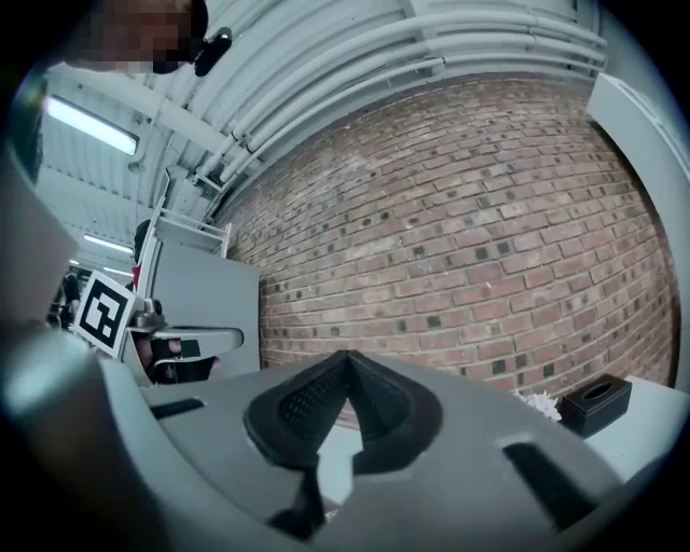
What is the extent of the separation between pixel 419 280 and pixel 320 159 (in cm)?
94.0

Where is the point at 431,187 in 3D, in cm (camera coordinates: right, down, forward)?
(32.8, -32.5, 54.5)

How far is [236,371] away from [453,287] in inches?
37.21

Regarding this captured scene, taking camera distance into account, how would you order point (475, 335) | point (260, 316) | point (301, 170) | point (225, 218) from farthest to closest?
point (225, 218)
point (301, 170)
point (260, 316)
point (475, 335)

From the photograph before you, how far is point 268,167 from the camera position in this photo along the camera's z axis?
1.285 meters

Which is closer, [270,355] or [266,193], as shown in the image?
[270,355]

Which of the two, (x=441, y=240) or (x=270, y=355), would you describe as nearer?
(x=441, y=240)

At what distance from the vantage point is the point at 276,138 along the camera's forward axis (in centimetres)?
97.7

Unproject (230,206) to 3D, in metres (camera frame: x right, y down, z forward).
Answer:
(-1.374, -0.766, 1.604)

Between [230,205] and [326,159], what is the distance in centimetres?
145.5

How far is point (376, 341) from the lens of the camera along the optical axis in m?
0.537

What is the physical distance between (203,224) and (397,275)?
1542 millimetres

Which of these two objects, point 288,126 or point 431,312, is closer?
point 431,312

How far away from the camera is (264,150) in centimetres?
106.0

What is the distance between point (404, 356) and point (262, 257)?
956 mm

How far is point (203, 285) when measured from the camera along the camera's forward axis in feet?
1.840

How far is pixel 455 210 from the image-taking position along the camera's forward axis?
1.604ft

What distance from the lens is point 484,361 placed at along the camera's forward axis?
0.361 metres

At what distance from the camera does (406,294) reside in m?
0.521

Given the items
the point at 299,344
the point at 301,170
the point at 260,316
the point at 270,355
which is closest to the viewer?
the point at 299,344

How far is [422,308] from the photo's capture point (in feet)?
1.604

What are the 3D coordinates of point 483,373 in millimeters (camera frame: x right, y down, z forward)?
(410, 307, 353)

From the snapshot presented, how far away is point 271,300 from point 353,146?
99.4 cm
